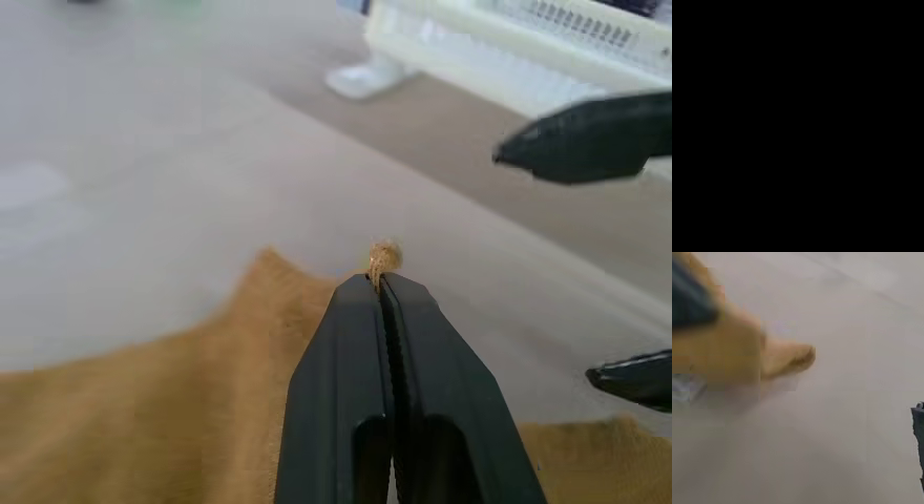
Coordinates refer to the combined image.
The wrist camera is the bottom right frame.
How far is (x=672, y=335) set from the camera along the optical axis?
0.135 metres

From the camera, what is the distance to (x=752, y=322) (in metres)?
0.145

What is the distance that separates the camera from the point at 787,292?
28.0cm

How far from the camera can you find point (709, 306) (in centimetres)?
13.1

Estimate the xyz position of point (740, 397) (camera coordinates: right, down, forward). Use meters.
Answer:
(-0.028, 0.009, 0.209)

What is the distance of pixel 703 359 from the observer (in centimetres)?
14.7

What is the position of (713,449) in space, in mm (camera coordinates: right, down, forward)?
(-36, 31, 184)

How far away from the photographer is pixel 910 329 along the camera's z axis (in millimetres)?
283

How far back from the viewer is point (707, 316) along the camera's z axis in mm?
131

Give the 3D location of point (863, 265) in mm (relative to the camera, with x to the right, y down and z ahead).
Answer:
(46, -80, 322)

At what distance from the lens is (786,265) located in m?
0.300

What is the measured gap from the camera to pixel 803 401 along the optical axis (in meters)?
0.216
